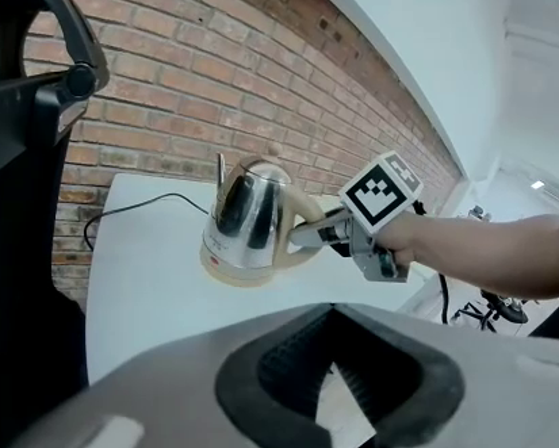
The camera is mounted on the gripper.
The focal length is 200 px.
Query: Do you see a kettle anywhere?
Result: yes
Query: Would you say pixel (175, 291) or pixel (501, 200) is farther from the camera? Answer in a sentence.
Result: When pixel (175, 291) and pixel (501, 200) are compared by camera distance, the farther is pixel (501, 200).
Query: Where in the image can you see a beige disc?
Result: (228, 272)
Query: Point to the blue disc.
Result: I can't tell, because I don't see any blue disc.
